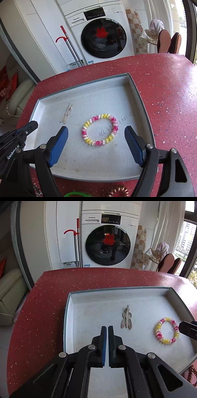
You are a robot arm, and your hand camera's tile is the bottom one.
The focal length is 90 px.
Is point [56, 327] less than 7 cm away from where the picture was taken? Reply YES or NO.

NO

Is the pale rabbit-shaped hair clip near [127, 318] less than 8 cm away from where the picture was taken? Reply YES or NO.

NO

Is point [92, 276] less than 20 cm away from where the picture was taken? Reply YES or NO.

NO

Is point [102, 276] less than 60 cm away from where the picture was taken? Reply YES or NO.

YES

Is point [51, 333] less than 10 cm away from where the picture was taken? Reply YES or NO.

NO

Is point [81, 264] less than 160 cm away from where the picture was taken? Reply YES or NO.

YES

